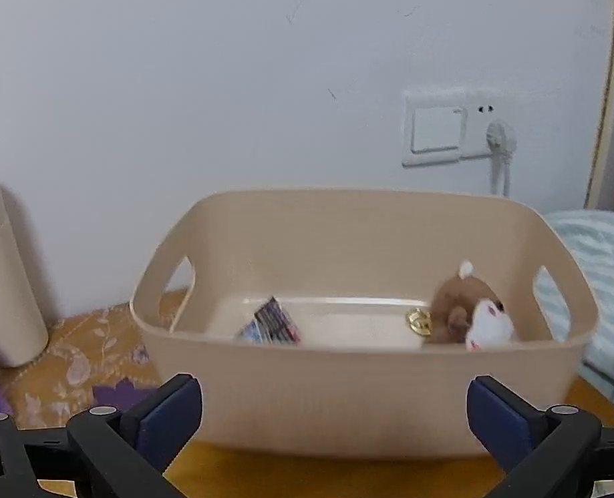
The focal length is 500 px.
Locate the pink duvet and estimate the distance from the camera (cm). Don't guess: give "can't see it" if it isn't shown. can't see it
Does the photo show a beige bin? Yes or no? yes
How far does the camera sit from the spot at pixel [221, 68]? about 43.4 centimetres
